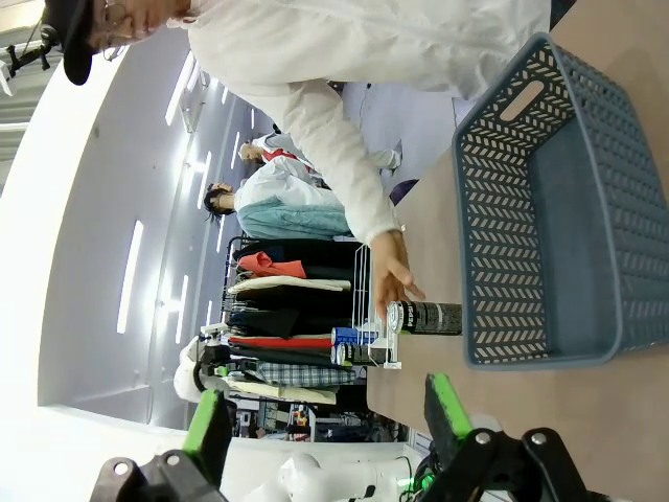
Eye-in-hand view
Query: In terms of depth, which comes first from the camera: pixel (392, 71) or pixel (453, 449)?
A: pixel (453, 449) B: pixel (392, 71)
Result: A
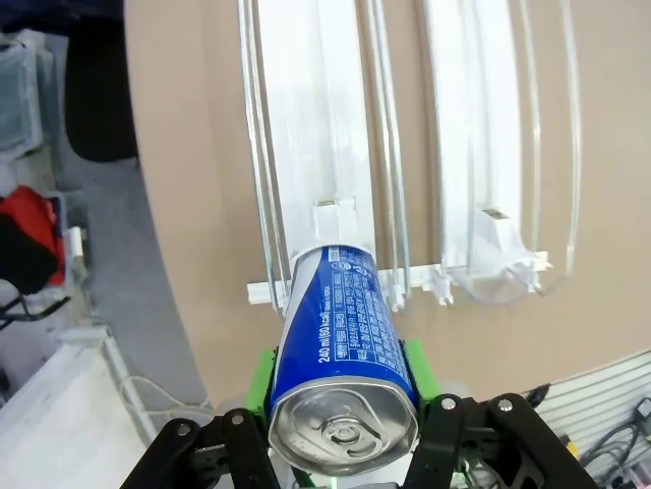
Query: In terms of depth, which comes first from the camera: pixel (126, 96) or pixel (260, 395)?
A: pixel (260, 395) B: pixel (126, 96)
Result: A
